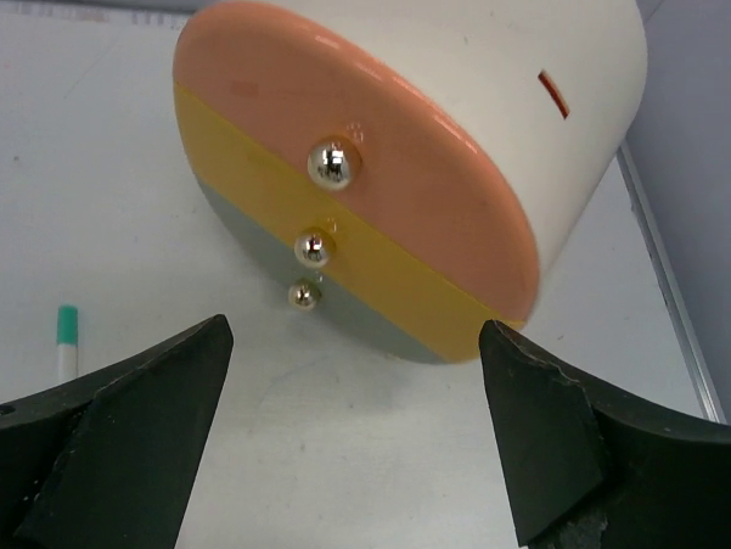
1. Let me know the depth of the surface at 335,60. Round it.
Maybe 7in.
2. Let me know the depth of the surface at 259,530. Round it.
Maybe 13in.
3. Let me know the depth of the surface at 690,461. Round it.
Maybe 2in.
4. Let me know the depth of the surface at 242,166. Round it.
Maybe 10in.
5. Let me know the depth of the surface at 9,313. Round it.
Maybe 14in.
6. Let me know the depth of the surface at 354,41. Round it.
Maybe 7in.
